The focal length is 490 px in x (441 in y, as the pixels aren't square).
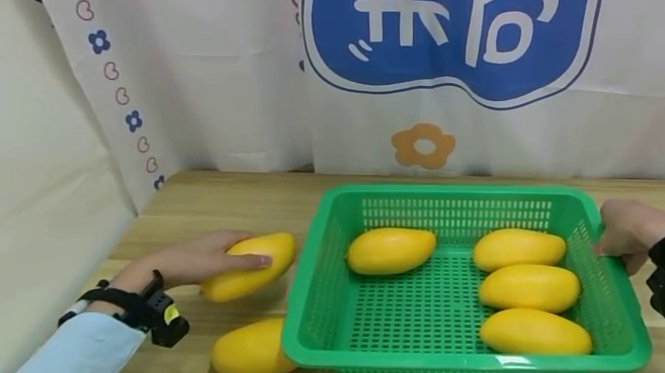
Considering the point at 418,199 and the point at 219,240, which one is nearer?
the point at 219,240

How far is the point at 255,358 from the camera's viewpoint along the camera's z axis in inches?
21.27

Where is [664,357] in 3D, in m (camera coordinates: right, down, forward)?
(0.368, 0.215, 0.507)

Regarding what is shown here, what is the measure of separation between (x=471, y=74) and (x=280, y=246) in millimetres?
361

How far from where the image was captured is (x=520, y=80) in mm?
654

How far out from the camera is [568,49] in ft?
2.015

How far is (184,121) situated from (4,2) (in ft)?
0.917

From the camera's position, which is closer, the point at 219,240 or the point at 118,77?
the point at 219,240

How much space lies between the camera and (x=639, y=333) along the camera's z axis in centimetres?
42.8

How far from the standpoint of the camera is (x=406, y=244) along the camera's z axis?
0.624m

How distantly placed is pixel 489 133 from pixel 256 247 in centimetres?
39.7

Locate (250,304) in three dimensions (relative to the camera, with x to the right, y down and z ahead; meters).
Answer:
(-0.097, 0.160, 0.642)

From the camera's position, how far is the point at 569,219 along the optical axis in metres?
0.599

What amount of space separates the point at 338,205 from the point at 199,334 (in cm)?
23.0

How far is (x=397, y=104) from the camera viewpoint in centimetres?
71.0

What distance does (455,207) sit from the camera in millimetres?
635

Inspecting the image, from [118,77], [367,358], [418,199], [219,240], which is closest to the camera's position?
[367,358]

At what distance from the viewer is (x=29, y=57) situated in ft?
2.003

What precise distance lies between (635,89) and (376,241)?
452mm

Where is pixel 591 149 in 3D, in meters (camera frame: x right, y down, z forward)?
(0.418, -0.064, 0.732)

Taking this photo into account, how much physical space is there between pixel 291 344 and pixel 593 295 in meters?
0.329

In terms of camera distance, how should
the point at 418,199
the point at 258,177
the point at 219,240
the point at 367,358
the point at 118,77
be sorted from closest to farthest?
the point at 367,358, the point at 219,240, the point at 418,199, the point at 118,77, the point at 258,177
